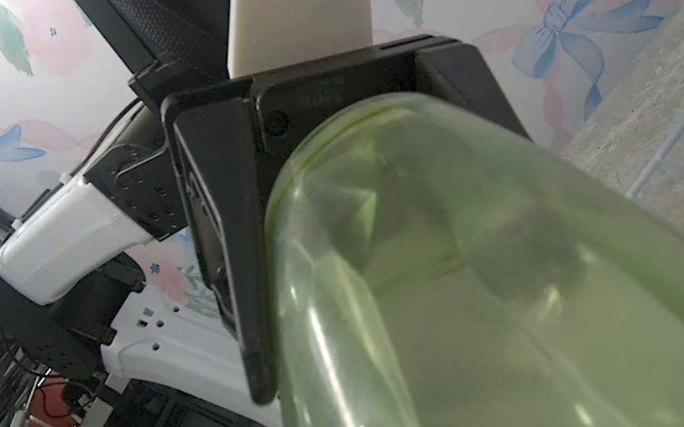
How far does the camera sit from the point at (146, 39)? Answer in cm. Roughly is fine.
23 centimetres
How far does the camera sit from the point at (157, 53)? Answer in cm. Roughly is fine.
23 centimetres
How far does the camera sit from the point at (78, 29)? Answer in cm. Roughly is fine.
66 centimetres
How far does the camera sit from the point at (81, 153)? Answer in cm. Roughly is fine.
72 centimetres
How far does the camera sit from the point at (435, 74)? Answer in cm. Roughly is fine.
17 centimetres
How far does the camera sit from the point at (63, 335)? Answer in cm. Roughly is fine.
46 centimetres
